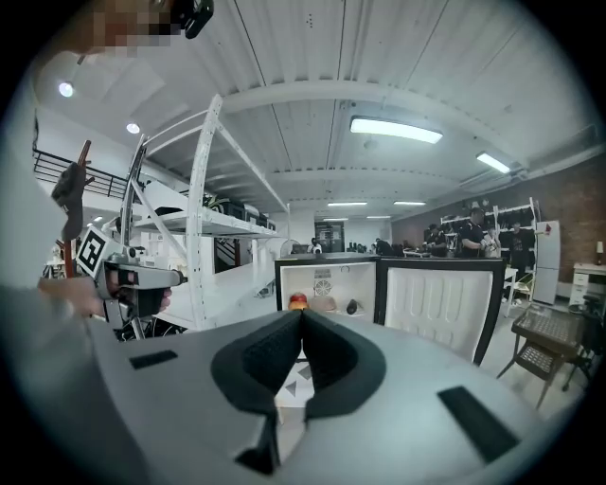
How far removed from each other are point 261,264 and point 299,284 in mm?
1511

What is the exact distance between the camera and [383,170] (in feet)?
9.21

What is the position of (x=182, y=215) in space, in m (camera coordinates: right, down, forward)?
(-0.464, -0.096, 0.455)

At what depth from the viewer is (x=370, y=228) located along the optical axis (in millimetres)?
5508

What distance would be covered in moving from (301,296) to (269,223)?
4.686ft

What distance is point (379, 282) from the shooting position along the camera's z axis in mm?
492

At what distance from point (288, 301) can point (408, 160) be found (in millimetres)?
3356

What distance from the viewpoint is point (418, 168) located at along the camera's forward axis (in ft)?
8.15

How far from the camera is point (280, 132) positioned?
69.66 inches

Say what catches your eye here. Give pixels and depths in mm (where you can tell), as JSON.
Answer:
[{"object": "white shelving rack", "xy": [201, 219], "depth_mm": 448}, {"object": "white table", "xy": [295, 386]}]

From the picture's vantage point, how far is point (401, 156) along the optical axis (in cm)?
219.5

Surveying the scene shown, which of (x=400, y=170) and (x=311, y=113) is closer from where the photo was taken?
(x=311, y=113)

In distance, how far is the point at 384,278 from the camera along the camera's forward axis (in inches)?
18.56

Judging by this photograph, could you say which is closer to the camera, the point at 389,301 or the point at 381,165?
the point at 389,301

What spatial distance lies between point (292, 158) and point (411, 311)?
9.252ft

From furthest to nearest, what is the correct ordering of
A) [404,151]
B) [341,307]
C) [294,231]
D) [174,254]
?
[294,231], [174,254], [404,151], [341,307]

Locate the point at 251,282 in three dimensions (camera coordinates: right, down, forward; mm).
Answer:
(-391, 327, 1041)

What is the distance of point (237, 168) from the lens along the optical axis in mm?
877
